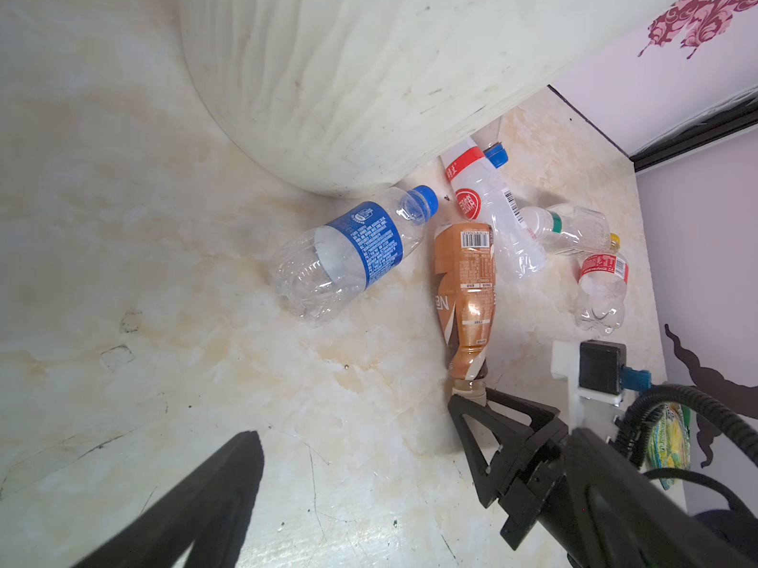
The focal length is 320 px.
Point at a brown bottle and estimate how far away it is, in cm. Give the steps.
Location: (464, 252)
Edge pixels: (438, 314), (493, 313)
Apparent size = sqrt((493 - 438)^2 + (314 - 313)^2) = 55 px
Actual size ≈ 5.1 cm
Depth = focal length * actual size / apparent size = 320 * 5.1 / 55 = 29.7 cm
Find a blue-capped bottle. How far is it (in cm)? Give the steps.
Location: (327, 266)
Edge pixels: (339, 217), (379, 278)
Apparent size = sqrt((379 - 339)^2 + (278 - 217)^2) = 73 px
Actual size ≈ 5.1 cm
Depth = focal length * actual size / apparent size = 320 * 5.1 / 73 = 22.4 cm
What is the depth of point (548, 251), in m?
0.47
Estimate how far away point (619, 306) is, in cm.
44.0
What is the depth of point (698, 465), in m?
0.62
